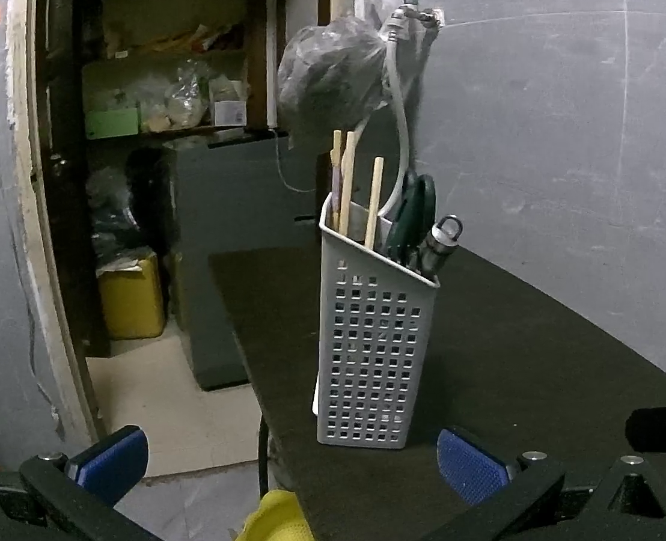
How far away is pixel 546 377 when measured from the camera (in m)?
0.437

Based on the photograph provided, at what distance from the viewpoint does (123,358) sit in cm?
166.3

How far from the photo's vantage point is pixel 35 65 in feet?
2.453

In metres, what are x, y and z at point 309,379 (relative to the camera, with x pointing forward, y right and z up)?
(0.421, -0.022, -0.103)

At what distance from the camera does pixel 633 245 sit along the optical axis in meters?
0.500

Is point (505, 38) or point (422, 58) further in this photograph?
point (422, 58)

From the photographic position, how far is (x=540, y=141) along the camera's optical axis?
25.16 inches

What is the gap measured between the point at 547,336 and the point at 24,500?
569mm

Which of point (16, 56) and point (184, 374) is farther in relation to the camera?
point (184, 374)

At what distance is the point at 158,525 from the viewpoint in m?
0.968

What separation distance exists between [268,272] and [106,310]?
52.48 inches

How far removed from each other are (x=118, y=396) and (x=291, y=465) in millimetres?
1372

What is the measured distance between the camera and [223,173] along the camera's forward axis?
129.0 cm

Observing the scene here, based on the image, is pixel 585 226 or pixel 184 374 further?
pixel 184 374

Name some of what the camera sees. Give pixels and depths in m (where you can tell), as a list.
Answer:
- yellow canister (131, 298): 1.722 m
- dark table (528, 363): 0.464 m
- doorway (166, 146)
- grey perforated utensil holder (371, 345): 0.298 m

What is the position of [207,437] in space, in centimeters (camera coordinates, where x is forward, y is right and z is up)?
(128.5, -38.5, -51.1)

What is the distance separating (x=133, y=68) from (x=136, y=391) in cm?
148.7

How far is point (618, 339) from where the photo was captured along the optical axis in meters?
0.530
